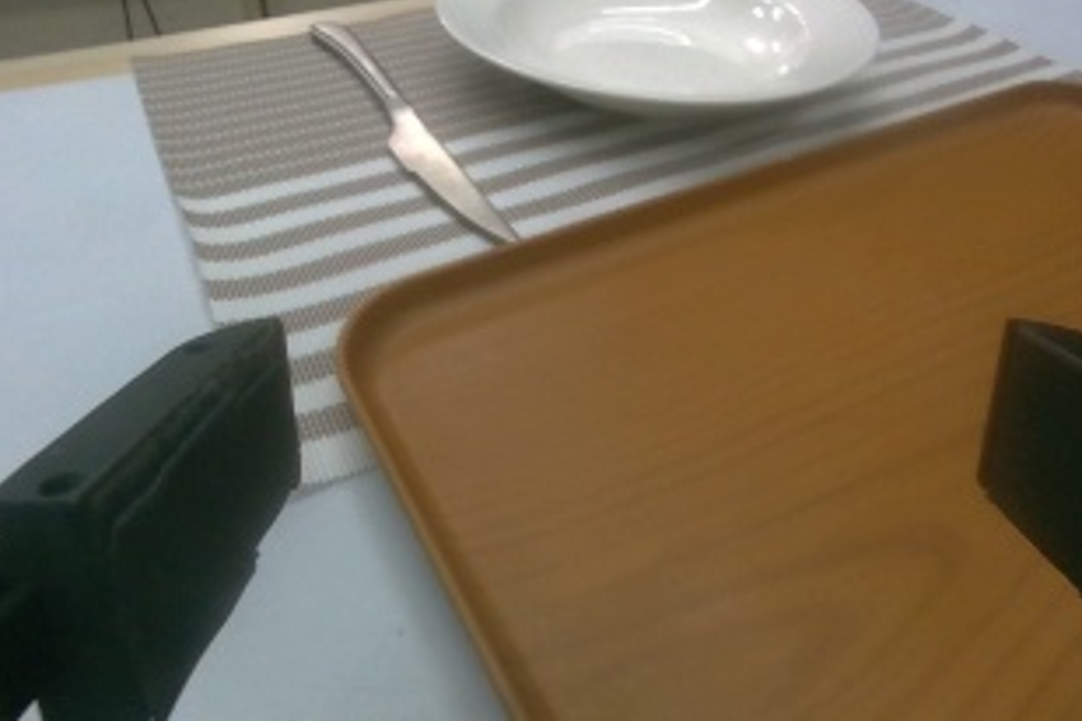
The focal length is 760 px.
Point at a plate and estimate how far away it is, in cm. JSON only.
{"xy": [660, 15], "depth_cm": 42.3}
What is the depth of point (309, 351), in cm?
22.9
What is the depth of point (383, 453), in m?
0.184
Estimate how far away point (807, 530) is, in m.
0.185
